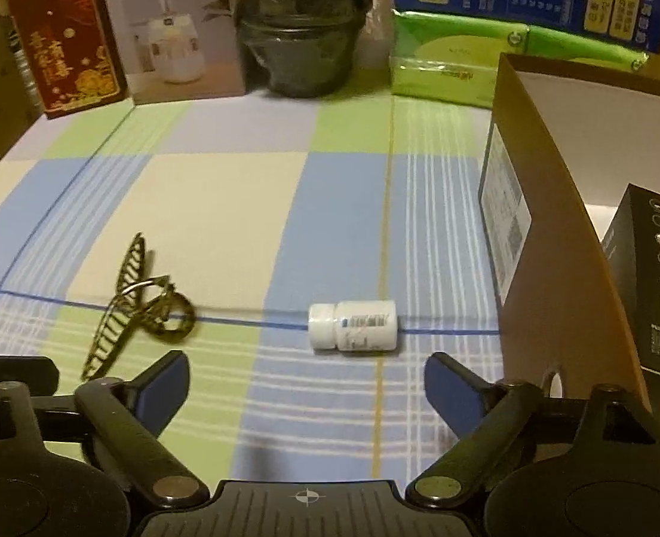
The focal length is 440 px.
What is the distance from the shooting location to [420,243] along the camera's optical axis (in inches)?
11.64

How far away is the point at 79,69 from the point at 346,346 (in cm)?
42.7

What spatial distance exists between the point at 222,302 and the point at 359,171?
155mm

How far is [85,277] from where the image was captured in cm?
28.4

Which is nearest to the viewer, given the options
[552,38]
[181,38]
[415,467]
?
[415,467]

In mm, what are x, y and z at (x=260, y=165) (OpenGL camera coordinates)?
(-57, 84, -359)

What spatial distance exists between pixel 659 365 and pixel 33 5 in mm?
570

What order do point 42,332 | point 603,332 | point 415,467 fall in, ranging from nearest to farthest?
point 603,332 → point 415,467 → point 42,332

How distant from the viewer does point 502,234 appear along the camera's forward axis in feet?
0.804

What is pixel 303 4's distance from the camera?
1.150 feet

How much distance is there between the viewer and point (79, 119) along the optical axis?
43.9 cm

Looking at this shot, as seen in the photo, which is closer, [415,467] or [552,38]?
[415,467]

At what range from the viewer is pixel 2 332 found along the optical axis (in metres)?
0.251

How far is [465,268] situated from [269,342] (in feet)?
0.433

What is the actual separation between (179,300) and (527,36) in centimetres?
37.1

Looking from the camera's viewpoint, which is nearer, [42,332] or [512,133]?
[512,133]

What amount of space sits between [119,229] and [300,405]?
19.9 cm

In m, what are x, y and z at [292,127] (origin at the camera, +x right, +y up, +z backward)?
(-0.034, 0.129, -0.396)

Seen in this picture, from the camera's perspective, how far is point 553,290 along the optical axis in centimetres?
16.6

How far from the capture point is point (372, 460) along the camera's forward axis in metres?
0.201

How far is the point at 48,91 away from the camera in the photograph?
0.415 m

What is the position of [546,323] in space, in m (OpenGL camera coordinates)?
(0.090, -0.024, -0.171)

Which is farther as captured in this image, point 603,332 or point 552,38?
point 552,38
